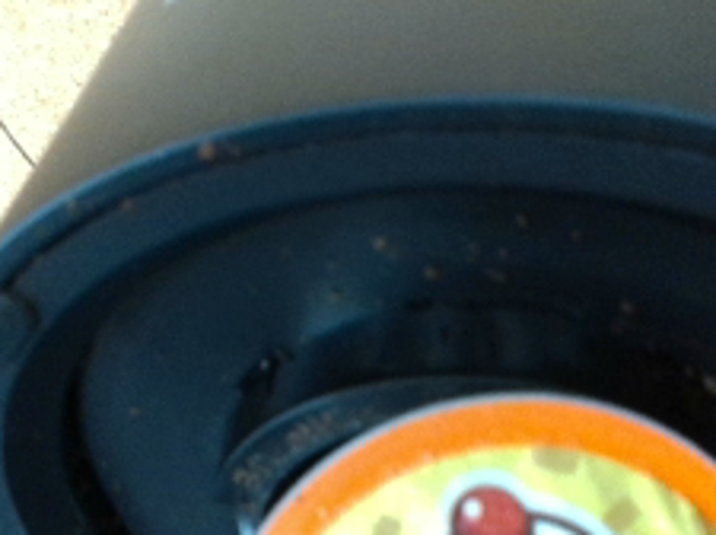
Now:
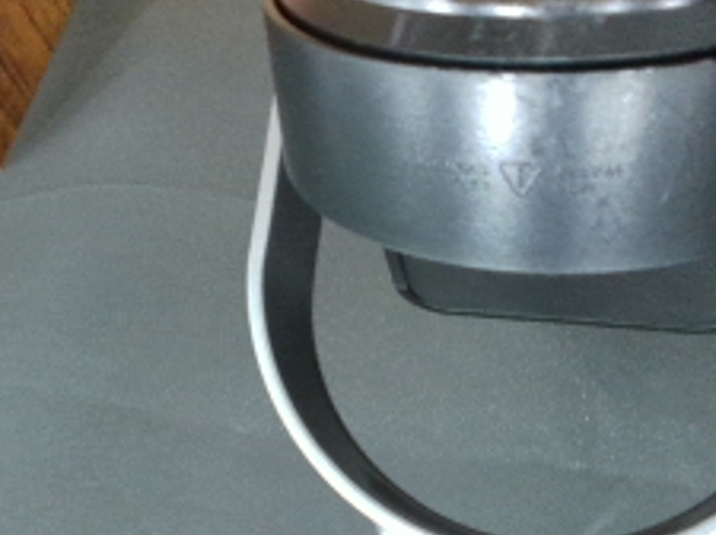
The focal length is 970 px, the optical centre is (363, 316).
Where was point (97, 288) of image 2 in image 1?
out of view
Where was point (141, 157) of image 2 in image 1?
out of view
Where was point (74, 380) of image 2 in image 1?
out of view
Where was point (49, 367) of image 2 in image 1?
out of view
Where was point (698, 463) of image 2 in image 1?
out of view
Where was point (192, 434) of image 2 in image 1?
out of view
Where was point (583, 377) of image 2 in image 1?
out of view
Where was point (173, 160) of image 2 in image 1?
out of view
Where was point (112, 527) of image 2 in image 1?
out of view
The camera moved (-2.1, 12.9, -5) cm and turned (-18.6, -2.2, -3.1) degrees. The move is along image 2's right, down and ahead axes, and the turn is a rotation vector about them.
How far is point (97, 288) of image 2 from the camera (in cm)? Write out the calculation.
In image 1: out of view, so can't triangulate
Depth ≈ 51.4 cm
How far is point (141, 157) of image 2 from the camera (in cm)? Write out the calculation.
In image 1: out of view, so can't triangulate
Depth ≈ 55.4 cm
